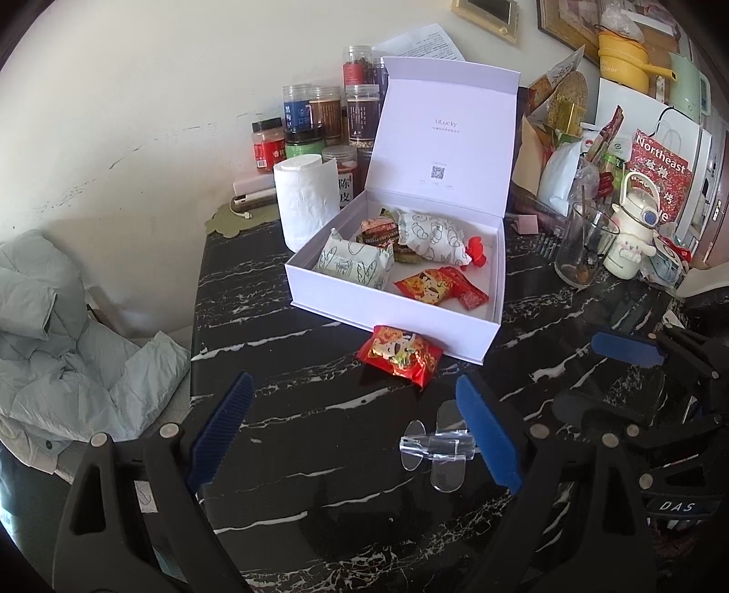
Which of the two, the red snack packet @ column 401, row 354 or the toilet roll @ column 305, row 201, is further from the camera? Reply in plain English.

Comparing how far the red snack packet @ column 401, row 354 and the toilet roll @ column 305, row 201 are from the camera, the farther is the toilet roll.

So which is further, the black marbled worktop @ column 283, row 479 or the white box @ column 392, row 315? Reply in plain English.

Of the black marbled worktop @ column 283, row 479 and the white box @ column 392, row 315, the more remote from the camera is the white box.

depth of pixel column 319, row 65
In centimeters, please. Round it. Reply in plain English.

From the lens, pixel column 319, row 65 is about 43 cm away.

